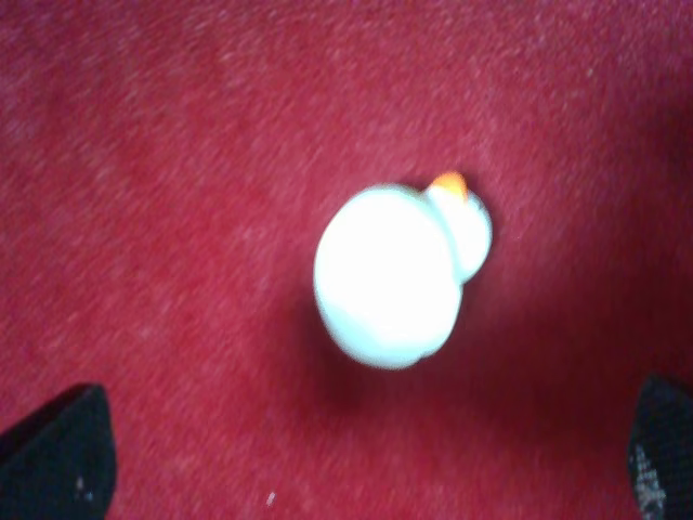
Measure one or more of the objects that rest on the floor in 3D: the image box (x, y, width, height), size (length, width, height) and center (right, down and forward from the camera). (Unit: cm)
1. white rubber duck: [314, 172, 178, 197]; [5.3, 3.9, 3.5]; [1.3, 0.0, 17.6] cm

